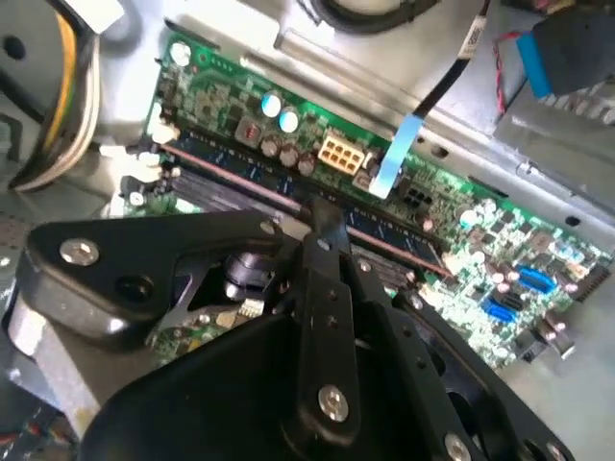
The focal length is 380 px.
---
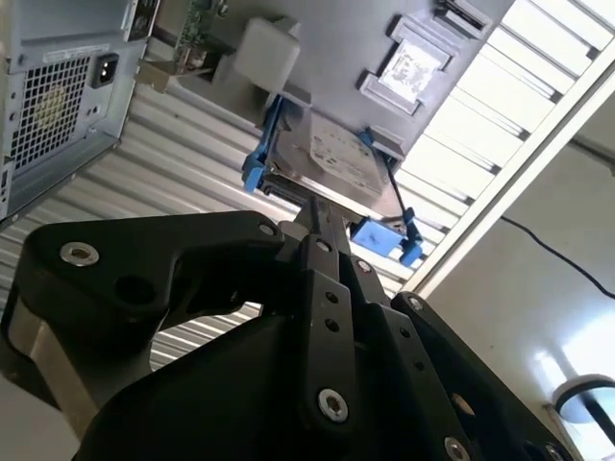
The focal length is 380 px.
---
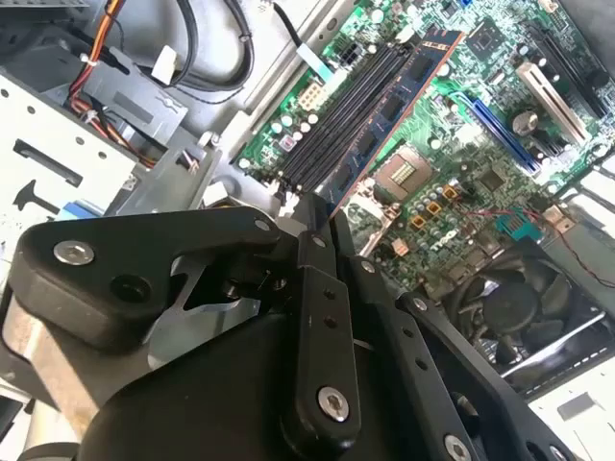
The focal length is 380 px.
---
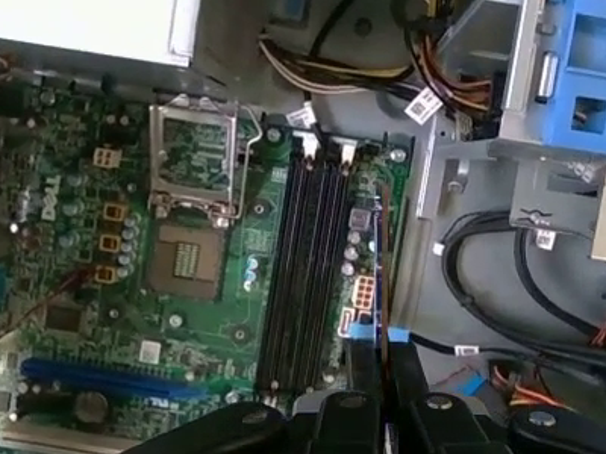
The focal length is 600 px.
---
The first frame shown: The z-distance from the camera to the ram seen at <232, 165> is 15.8 cm.
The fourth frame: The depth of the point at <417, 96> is 33.4 cm.
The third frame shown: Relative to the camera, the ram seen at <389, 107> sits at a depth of 15.4 cm.
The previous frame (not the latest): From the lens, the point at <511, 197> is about 34.7 cm away.
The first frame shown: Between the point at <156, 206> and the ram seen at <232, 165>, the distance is 5.7 cm.
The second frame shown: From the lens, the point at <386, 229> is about 22.6 cm away.
